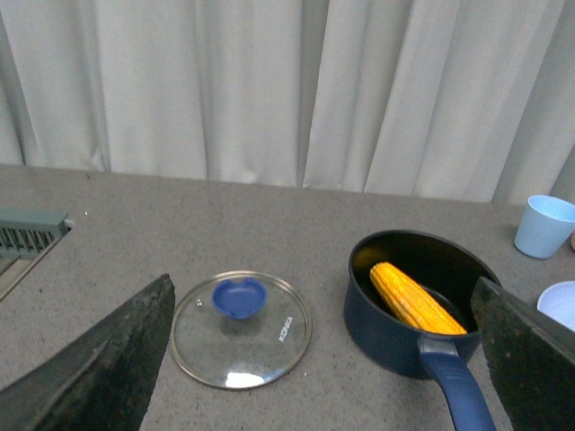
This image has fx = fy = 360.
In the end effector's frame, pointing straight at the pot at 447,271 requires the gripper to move down.
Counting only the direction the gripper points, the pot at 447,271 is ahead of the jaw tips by 0.290 meters.
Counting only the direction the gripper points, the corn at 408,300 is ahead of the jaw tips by 0.228 meters.
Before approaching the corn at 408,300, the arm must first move 0.128 meters to the right and 0.214 meters down.
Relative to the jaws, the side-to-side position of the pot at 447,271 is 0.199 meters to the right.
